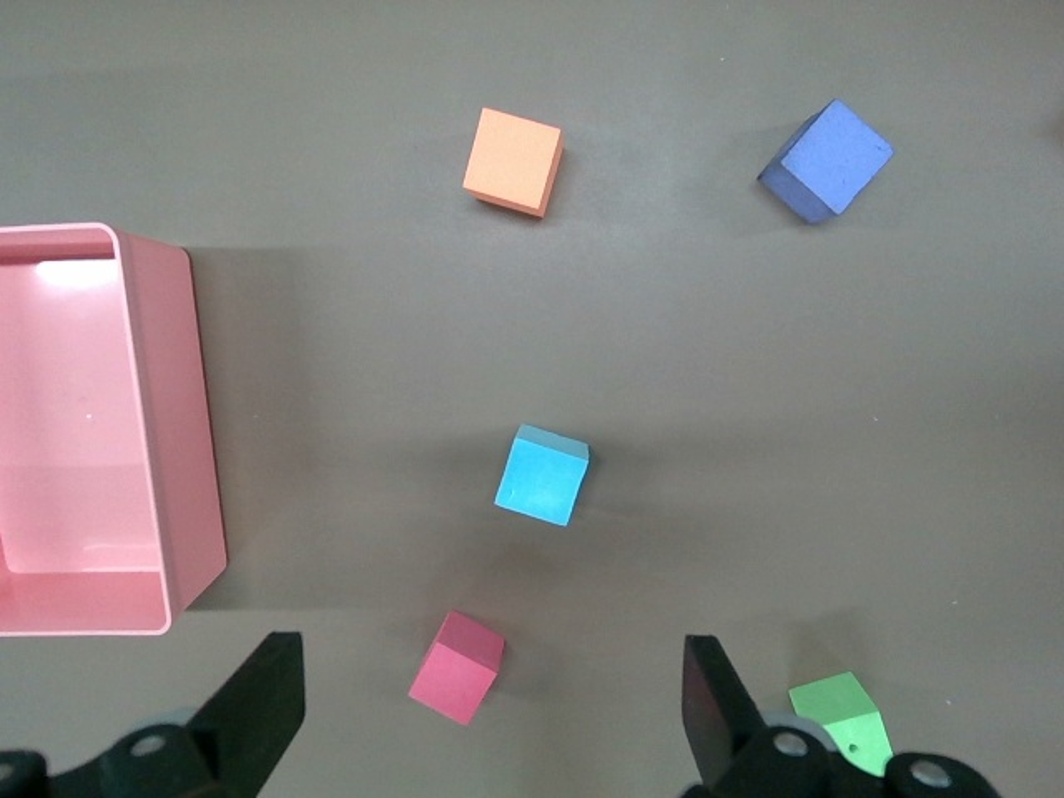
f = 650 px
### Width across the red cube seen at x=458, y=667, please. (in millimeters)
62 millimeters

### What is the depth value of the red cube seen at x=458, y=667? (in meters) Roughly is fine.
0.54 meters

